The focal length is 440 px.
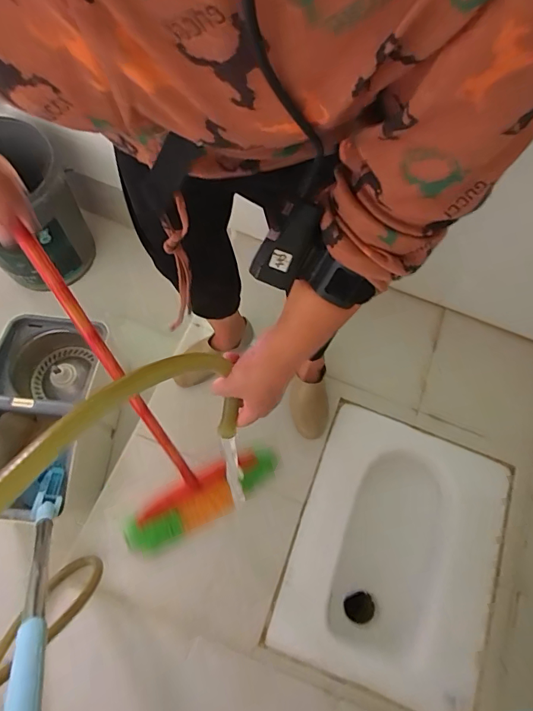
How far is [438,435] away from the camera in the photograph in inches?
40.19

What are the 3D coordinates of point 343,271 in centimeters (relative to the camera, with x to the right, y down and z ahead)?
(5.9, -6.5, 33.2)

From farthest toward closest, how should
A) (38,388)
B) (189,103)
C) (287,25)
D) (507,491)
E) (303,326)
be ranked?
(38,388) → (507,491) → (303,326) → (189,103) → (287,25)

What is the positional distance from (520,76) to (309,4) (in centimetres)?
9.1

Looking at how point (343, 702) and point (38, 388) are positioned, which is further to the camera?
point (38, 388)

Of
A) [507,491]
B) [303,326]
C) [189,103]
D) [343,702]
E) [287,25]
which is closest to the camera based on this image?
[287,25]

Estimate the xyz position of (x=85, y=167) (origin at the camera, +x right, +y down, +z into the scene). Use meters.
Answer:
(-0.475, -0.493, 1.143)

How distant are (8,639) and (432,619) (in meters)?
0.787

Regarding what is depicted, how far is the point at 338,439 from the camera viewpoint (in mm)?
1017

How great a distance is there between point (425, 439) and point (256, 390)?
740mm

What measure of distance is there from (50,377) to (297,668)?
805 millimetres

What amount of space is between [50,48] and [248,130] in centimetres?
10.3

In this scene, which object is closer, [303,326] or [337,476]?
[303,326]

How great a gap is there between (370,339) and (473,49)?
0.938 metres

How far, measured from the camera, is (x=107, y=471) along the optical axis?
0.945 meters

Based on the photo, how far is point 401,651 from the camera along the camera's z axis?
33.38 inches

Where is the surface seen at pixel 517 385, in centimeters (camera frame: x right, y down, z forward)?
(62.7, 7.5, 107.4)

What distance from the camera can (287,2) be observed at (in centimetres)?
16.7

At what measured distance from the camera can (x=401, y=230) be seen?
0.300 metres

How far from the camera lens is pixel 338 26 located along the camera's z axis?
0.175m

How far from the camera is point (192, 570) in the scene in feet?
2.836

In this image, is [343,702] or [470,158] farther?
[343,702]

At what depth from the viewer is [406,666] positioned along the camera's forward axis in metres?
0.837
